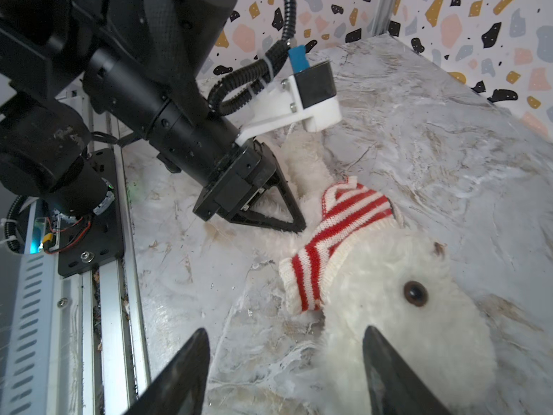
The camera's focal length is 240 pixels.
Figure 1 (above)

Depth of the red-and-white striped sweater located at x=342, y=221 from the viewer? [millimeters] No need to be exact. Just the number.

219

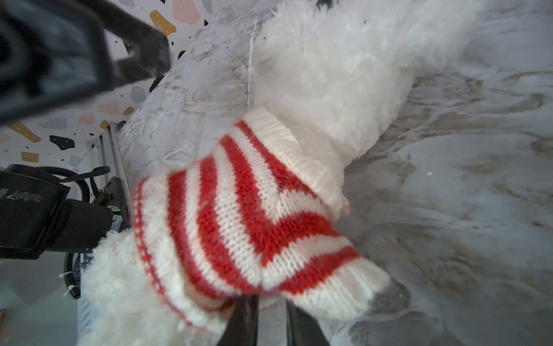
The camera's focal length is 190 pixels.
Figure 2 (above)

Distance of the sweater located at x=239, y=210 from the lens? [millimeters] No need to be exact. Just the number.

75

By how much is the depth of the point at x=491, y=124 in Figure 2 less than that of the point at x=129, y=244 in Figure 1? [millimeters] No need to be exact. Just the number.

189

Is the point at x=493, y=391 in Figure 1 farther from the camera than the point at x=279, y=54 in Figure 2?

yes

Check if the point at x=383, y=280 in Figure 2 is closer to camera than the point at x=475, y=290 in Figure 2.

yes

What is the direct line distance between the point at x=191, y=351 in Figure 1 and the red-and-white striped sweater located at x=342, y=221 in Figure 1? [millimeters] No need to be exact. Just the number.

167

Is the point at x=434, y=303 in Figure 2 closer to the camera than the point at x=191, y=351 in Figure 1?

no

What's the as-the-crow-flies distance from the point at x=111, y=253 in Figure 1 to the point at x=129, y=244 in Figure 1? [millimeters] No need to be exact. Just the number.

22

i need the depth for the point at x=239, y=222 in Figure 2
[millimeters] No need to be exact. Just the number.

73

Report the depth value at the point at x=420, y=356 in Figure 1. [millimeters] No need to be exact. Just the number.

144

